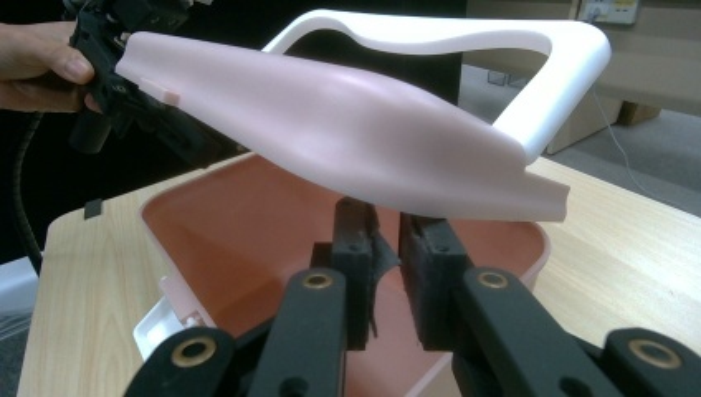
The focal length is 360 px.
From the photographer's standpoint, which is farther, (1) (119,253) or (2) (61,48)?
(1) (119,253)

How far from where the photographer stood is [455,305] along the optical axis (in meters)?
0.073

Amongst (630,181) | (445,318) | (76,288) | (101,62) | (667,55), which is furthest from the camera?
(630,181)

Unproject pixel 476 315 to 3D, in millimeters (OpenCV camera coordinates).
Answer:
(22, 20, 62)

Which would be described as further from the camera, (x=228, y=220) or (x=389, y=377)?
(x=228, y=220)

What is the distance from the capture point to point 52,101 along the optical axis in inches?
10.90

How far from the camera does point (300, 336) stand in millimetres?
55

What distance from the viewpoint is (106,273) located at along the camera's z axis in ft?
1.238

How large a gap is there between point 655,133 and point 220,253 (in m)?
2.284

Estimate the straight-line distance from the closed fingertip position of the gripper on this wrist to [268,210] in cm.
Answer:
20.9

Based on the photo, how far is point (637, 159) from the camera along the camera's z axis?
162.6cm

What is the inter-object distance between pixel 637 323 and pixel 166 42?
0.361 meters

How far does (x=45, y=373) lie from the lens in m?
0.287

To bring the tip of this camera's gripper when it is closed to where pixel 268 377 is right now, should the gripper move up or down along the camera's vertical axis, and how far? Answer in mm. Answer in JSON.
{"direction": "down", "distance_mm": 18}

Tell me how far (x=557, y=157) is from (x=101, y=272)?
6.049 feet

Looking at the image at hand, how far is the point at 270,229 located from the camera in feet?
1.025

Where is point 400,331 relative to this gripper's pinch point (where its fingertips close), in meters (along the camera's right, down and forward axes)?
(0.031, 0.097, 0.167)

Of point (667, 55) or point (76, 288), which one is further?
point (667, 55)

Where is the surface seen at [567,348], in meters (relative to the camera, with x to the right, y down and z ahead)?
(0.032, 0.022, 0.052)

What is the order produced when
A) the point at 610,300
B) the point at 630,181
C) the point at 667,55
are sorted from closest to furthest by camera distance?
the point at 610,300
the point at 667,55
the point at 630,181

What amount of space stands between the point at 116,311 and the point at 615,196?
53.7cm

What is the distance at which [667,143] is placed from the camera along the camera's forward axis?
1.724m

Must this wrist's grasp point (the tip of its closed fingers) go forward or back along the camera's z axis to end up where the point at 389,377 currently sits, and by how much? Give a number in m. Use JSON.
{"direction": "forward", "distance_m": 0.137}

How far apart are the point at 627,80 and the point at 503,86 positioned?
4.024 feet

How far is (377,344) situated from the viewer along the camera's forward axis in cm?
27.2

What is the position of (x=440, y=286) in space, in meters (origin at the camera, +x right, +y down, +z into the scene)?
(0.019, 0.018, 0.075)

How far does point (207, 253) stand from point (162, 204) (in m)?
0.055
